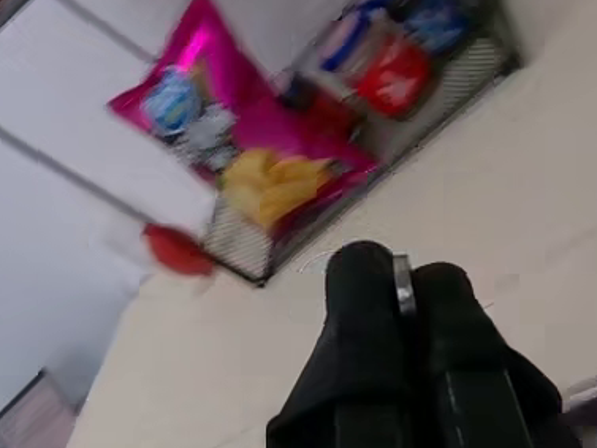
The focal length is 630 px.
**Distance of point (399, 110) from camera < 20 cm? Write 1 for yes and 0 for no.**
0

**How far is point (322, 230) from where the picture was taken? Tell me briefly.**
Depth: 52.4 cm.

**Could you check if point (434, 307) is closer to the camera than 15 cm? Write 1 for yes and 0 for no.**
1

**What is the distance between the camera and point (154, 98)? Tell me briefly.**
49.6 cm.

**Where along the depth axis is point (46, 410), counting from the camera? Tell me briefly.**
That's 112.1 cm.

